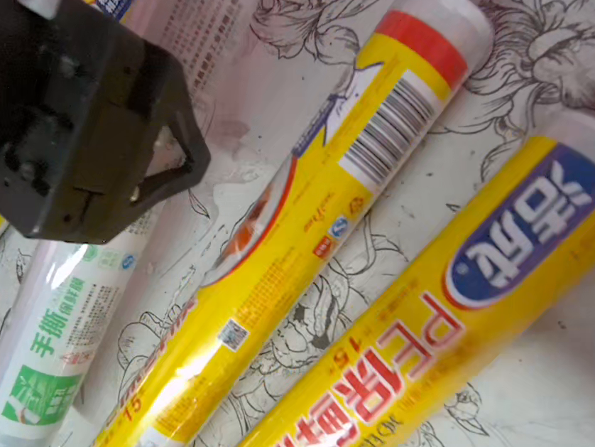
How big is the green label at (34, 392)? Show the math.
Actual size ≈ 2.9 cm
Opposite edges: (14, 384), (69, 406)
Apparent size = √((69 − 14)² + (406 − 384)²) = 59 px
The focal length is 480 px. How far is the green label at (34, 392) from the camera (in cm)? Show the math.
Depth = focal length × actual size ÷ apparent size = 480 × 2.9 ÷ 59 = 23.6 cm
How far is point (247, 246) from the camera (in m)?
0.204
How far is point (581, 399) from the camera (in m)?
0.164
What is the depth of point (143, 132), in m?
0.148
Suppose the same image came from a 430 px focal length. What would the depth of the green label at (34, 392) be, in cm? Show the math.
Depth = focal length × actual size ÷ apparent size = 430 × 2.9 ÷ 59 = 21.1 cm
